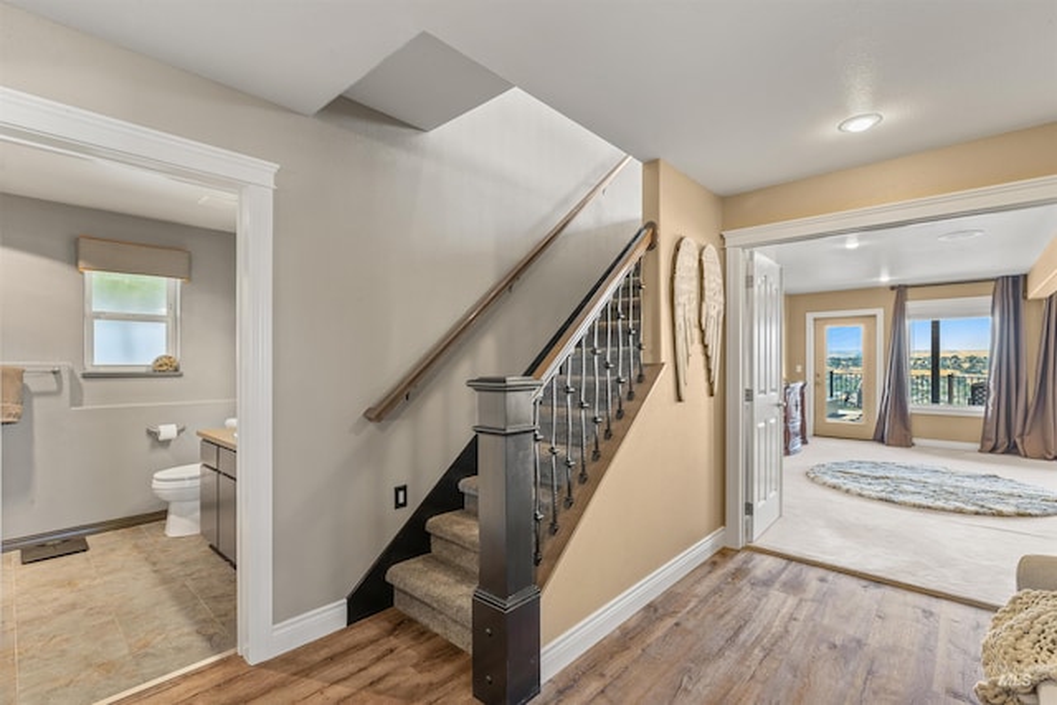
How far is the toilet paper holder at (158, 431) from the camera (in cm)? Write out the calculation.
Edge pixels: (145, 432), (185, 431)
Real size ~ 30.0 cm
Size in pixels = sqrt((185 - 145)**2 + (432 - 431)**2) = 40 px
Focal length ~ 500 px
Depth = focal length * real size / size in pixels = 500 * 30.0 / 40 = 375.0 cm
